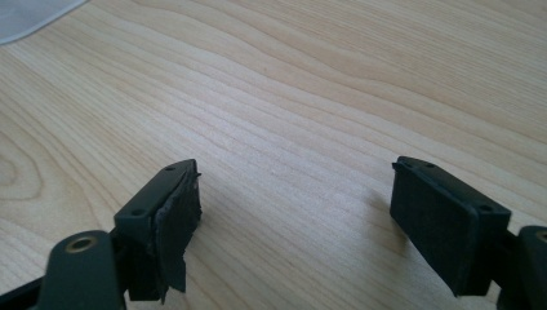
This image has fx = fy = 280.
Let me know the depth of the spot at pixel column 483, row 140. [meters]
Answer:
0.122 meters
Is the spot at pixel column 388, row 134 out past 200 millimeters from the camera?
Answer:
no
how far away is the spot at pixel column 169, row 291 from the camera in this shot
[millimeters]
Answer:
93 millimeters
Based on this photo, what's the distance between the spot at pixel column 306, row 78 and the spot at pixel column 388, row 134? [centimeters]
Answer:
4.8 centimeters
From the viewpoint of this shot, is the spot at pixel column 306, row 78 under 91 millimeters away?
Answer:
no
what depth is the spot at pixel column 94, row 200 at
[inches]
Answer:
4.3 inches
